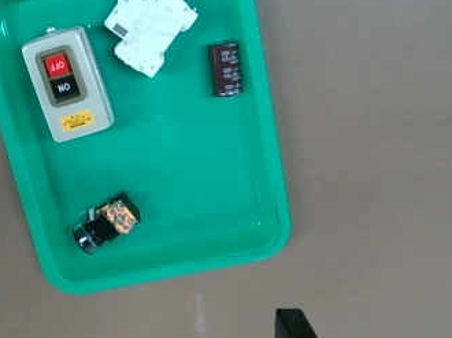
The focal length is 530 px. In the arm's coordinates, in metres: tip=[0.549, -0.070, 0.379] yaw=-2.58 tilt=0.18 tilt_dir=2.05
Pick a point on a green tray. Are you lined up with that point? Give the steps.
Green tray: at (195, 156)
Going straight down, the gripper lands at: (150, 83)
Offset right in the picture: about 0.045 m
Offset up in the picture: about -0.078 m
Picture right, in the arm's axes = (cos(yaw), sin(yaw)) = (cos(-2.58), sin(-2.58)) = (-0.846, -0.533)
Picture up, in the arm's axes = (-sin(yaw), cos(yaw)) = (0.533, -0.846)
Move = offset right * picture right + offset up * picture up = 0.045 * (-0.846, -0.533) + (-0.078) * (0.533, -0.846) = (-0.080, 0.042) m
Goal = tip + move = (0.549, -0.070) + (-0.080, 0.042) = (0.469, -0.028) m
Distance to move = sqrt((-0.080)^2 + 0.042^2) = 0.090 m
Lined up (within 0.02 m)? 0.090 >= 0.02, so no
